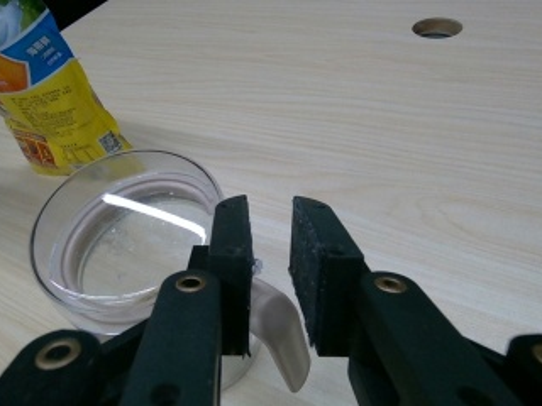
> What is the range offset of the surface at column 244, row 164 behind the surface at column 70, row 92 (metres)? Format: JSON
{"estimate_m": 0.064}
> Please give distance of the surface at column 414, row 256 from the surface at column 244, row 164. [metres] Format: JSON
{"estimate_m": 0.147}
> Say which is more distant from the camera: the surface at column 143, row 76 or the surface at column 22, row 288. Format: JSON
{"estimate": "surface at column 143, row 76"}
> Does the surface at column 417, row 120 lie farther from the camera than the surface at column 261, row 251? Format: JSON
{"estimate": true}
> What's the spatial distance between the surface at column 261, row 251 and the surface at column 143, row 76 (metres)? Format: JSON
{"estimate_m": 0.296}
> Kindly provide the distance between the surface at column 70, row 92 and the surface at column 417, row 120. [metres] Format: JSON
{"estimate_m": 0.273}
